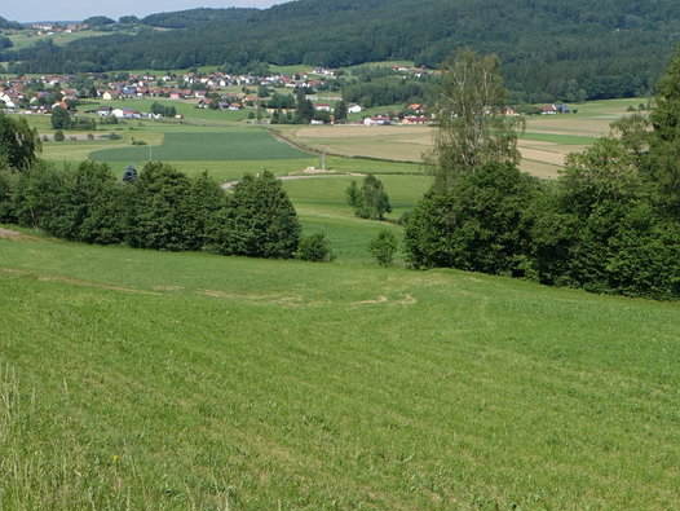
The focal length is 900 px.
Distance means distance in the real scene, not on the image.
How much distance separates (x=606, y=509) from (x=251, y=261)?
48.2 meters

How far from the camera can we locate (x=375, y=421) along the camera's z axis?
1843cm

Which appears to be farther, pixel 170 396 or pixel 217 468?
pixel 170 396

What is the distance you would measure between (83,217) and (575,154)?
38.8 m

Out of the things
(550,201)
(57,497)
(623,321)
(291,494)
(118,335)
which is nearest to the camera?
(57,497)

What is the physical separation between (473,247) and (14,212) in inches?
1668

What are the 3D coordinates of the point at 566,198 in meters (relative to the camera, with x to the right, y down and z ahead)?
(12.96, -3.24, 51.29)

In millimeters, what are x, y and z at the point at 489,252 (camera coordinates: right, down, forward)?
(9127, -153, 54958)

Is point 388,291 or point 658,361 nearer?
point 658,361

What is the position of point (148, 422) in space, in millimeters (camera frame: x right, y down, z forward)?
(-3453, 3008, 16413)

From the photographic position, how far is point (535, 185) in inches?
2162

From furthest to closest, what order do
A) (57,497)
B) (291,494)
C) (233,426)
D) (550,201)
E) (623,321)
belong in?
(550,201)
(623,321)
(233,426)
(291,494)
(57,497)

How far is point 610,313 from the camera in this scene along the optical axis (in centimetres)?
3655

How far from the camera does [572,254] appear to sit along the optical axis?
1999 inches

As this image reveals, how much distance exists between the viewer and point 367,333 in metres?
30.6

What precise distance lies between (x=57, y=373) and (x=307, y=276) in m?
31.7

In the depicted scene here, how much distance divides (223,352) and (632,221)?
101ft

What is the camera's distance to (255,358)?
24135 millimetres

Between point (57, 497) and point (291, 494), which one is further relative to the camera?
point (291, 494)

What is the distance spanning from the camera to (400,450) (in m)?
16.2

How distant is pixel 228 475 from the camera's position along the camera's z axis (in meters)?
13.8

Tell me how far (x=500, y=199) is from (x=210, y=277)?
17.8 meters

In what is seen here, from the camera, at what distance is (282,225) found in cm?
6629
